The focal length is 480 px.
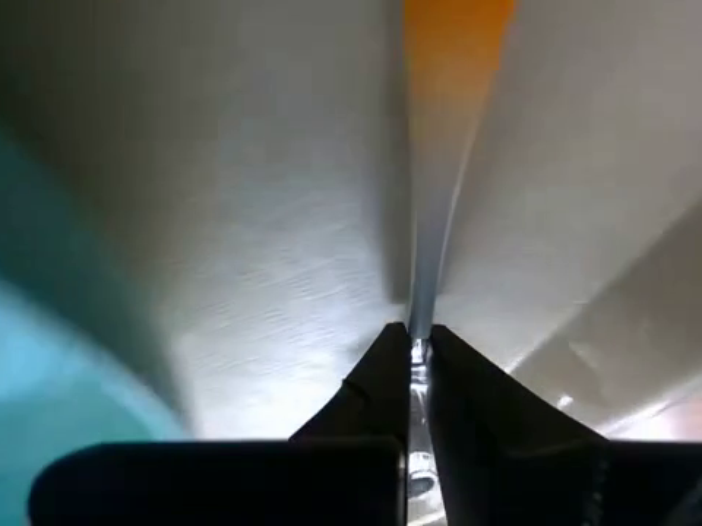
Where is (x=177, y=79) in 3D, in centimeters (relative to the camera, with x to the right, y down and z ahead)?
(-2.3, -2.5, 6.5)

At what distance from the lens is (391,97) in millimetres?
67

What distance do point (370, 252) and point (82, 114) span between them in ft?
0.171

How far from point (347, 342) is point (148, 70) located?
78 mm

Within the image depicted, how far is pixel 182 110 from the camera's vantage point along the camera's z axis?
0.227 ft

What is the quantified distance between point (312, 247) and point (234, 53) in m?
0.039

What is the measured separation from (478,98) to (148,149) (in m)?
0.051

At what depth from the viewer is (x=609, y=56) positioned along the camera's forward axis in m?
0.063

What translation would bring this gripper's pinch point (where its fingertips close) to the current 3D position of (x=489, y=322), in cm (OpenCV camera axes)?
(1.6, -0.5, 0.7)

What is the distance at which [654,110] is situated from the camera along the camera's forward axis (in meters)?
0.069

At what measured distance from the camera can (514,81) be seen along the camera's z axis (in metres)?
0.067

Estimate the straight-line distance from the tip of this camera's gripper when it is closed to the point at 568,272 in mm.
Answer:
35

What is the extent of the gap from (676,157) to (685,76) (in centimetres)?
1.6

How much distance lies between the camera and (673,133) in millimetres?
72

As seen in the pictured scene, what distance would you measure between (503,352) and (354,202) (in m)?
0.070

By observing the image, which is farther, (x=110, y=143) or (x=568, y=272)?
(x=568, y=272)

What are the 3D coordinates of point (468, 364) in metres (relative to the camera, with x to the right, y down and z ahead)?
(0.021, 0.018, 0.081)

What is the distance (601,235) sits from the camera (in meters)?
0.091

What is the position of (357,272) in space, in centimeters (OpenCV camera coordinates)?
(0.2, 0.2, 9.9)

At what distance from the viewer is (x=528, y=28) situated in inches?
2.40

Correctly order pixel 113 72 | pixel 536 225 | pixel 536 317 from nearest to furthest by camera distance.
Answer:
1. pixel 113 72
2. pixel 536 225
3. pixel 536 317

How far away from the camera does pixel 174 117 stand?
0.230 feet

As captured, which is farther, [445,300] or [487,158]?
[445,300]

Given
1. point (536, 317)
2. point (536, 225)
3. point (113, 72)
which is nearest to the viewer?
point (113, 72)

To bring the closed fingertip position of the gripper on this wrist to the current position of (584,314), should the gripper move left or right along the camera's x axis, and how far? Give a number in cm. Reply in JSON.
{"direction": "right", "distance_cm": 4.0}
